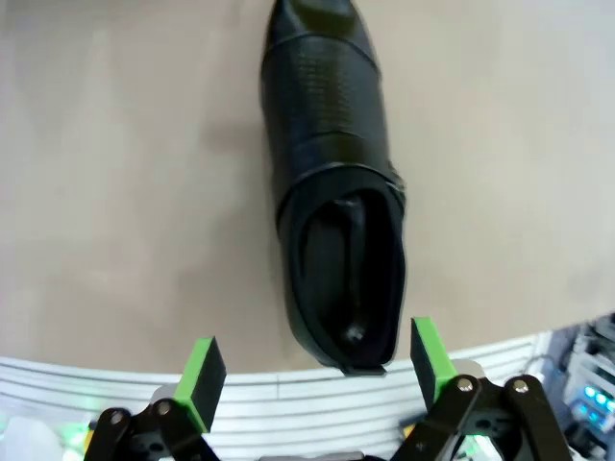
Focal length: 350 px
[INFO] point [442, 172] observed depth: 28.0cm
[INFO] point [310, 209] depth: 16.7cm
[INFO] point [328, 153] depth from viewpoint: 17.0cm
